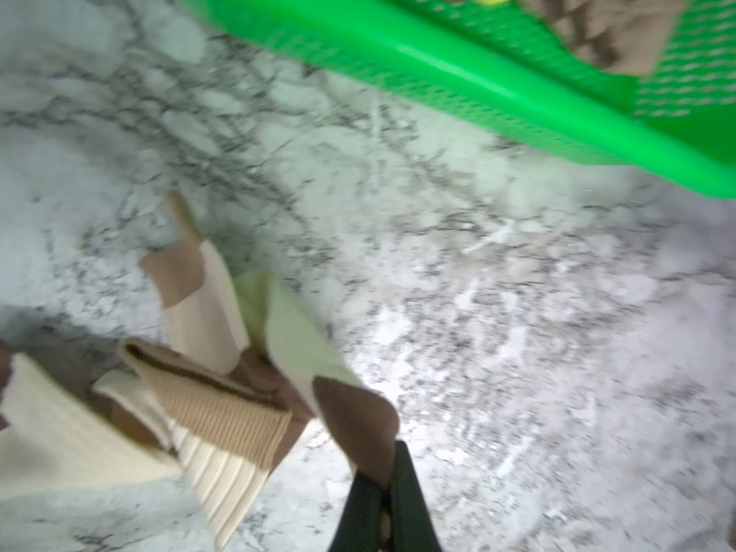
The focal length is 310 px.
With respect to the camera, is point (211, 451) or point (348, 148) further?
point (348, 148)

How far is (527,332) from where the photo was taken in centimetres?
23.7

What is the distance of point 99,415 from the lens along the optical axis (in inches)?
6.04

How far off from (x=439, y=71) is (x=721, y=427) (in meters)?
0.476

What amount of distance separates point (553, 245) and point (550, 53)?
125mm

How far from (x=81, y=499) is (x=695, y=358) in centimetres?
50.0

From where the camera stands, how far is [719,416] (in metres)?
0.316

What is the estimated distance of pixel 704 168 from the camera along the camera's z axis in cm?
13.5

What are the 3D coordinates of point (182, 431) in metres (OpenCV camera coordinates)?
(-0.087, 0.069, 0.148)

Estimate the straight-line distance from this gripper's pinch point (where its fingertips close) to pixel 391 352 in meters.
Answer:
0.115

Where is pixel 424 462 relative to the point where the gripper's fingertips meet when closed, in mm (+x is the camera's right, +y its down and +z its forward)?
(39, 78, 131)

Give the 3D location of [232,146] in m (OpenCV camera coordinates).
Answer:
(-0.073, -0.065, 0.170)

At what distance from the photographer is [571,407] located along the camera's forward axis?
0.258m

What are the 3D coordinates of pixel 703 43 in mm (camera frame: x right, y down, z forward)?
(221, -144, 197)

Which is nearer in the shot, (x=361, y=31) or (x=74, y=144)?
(x=361, y=31)

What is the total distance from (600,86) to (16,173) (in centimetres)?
35.3

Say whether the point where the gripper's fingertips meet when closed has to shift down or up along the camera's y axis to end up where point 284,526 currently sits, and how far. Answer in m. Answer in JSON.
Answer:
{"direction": "down", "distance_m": 0.102}

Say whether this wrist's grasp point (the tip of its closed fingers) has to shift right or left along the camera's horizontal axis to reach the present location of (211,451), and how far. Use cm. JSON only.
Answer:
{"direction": "left", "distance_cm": 7.7}

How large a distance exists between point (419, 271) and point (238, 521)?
161 millimetres

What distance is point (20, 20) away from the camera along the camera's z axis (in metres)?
0.144

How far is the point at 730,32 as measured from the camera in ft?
0.612

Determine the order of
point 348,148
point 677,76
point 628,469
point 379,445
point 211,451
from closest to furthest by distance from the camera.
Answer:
point 379,445 → point 211,451 → point 348,148 → point 677,76 → point 628,469

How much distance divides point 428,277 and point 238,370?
5.01 inches

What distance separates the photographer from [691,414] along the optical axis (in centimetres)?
30.3

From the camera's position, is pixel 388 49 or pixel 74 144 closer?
pixel 388 49

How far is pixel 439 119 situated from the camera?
200mm

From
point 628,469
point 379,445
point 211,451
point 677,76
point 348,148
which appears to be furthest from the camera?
point 628,469
